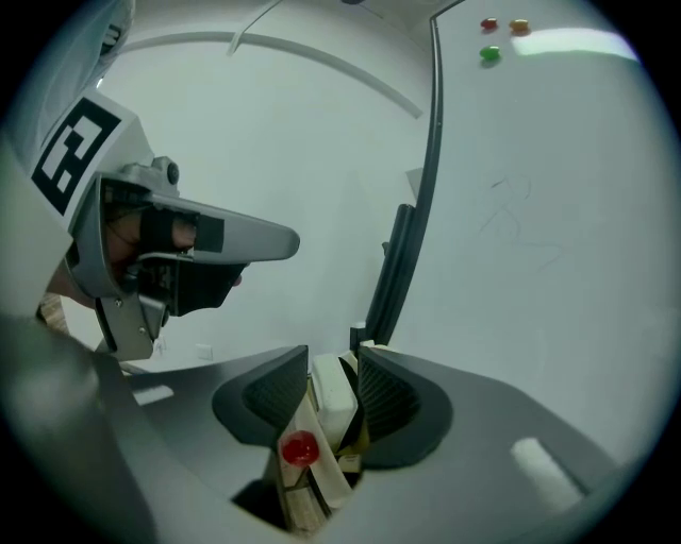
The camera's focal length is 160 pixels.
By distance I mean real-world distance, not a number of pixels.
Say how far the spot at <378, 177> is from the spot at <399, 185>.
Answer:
15.3 centimeters.
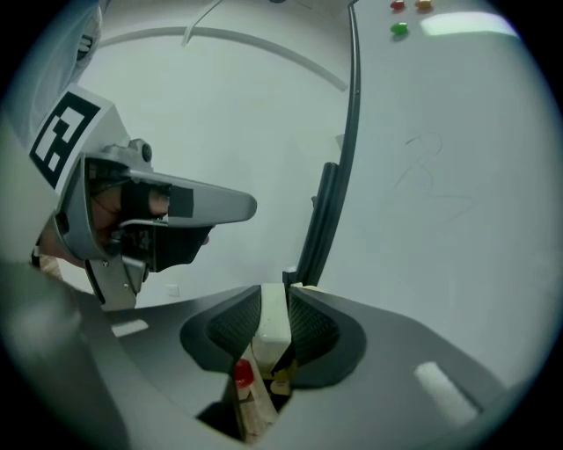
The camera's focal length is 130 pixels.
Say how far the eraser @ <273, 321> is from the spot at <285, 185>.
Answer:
73.7 centimeters.
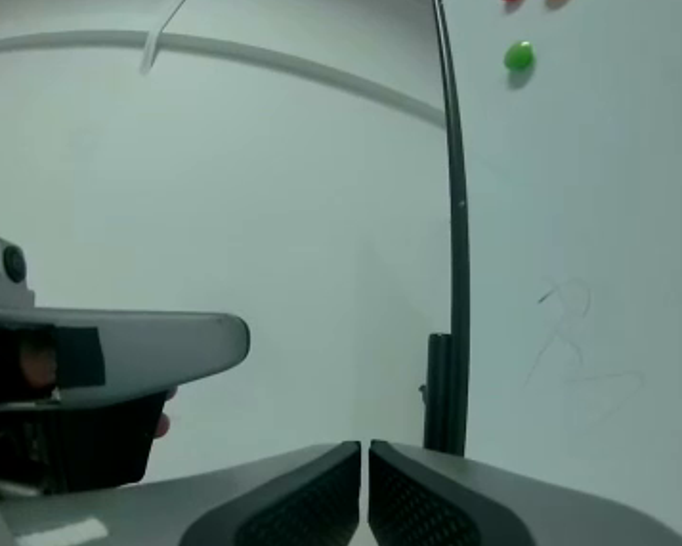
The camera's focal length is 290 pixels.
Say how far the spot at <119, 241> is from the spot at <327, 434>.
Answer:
78.0 centimeters.
